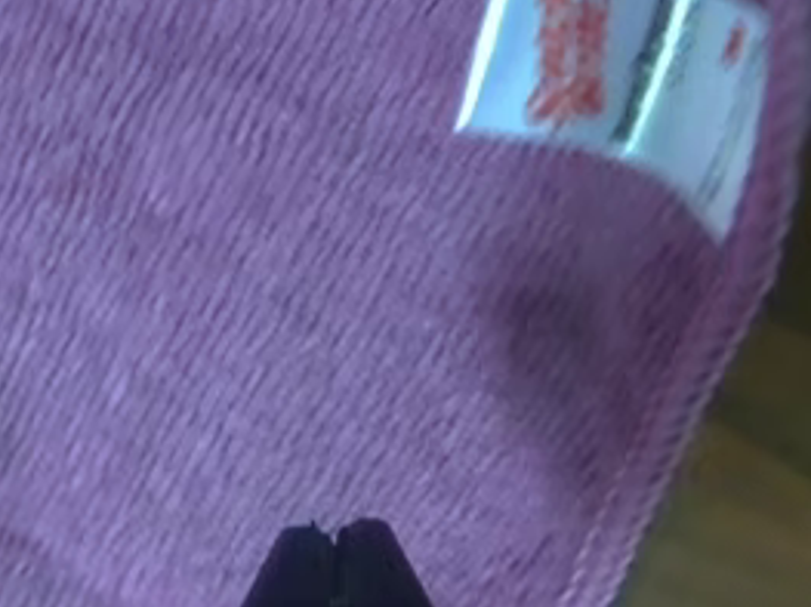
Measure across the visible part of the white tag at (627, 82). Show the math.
Actual size ≈ 3.3 cm
Opposite edges: (478, 36), (757, 123)
Apparent size = sqrt((757 - 478)^2 + (123 - 36)^2) = 292 px
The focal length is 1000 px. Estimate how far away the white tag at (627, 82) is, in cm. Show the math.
Depth = focal length * actual size / apparent size = 1000 * 3.3 / 292 = 11.3 cm
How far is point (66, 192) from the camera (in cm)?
13.5
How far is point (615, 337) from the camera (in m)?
0.123
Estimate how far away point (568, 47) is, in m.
0.116
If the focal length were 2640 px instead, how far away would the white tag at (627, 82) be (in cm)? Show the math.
Depth = focal length * actual size / apparent size = 2640 * 3.3 / 292 = 29.8 cm
